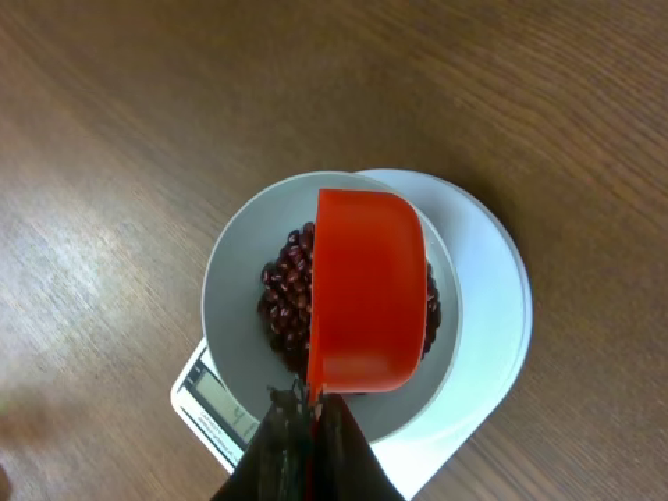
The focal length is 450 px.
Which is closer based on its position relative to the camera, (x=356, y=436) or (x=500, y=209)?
(x=356, y=436)

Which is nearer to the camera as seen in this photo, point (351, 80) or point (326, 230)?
point (326, 230)

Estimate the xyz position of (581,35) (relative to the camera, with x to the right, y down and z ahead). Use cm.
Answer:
(13.4, -11.7, 24.8)

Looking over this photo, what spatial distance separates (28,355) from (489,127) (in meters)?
0.40

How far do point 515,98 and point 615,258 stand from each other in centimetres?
10.1

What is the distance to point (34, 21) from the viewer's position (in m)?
0.39

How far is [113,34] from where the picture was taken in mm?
361

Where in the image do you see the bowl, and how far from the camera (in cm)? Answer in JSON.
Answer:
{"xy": [234, 284], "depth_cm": 23.1}

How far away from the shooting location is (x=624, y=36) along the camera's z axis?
0.793 feet

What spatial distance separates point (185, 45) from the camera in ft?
1.10

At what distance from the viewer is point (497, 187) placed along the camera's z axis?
0.844 ft

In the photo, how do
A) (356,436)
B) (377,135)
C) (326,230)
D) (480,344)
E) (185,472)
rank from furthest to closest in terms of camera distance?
(185,472)
(377,135)
(480,344)
(326,230)
(356,436)

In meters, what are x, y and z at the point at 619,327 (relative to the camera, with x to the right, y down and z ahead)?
(0.145, 0.039, 0.234)

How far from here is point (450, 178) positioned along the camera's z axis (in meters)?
0.27

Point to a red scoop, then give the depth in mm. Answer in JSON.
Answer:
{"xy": [365, 291], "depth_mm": 111}

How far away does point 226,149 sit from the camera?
317 mm

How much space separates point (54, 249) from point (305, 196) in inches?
10.50

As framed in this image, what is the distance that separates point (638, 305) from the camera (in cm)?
23.2

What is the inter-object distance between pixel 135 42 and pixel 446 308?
0.32m
